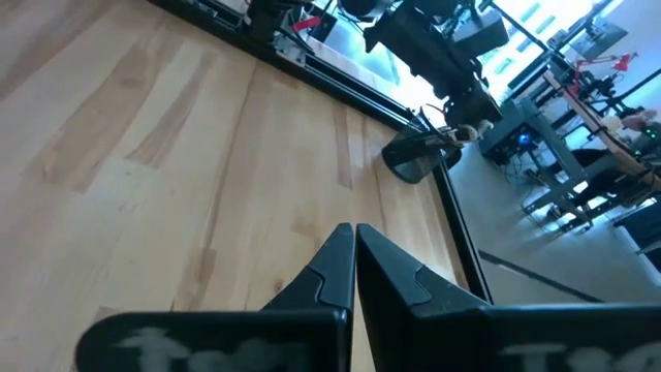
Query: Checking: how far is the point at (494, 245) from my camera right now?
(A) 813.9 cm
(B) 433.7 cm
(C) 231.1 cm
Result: (C)
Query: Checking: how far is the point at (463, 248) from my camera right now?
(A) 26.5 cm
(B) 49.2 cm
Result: (B)
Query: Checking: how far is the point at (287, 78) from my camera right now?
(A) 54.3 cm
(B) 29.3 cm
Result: (A)
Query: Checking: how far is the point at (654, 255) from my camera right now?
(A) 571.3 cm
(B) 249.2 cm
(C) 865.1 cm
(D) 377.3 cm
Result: (D)
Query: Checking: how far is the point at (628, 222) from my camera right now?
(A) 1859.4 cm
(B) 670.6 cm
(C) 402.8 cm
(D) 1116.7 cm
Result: (C)
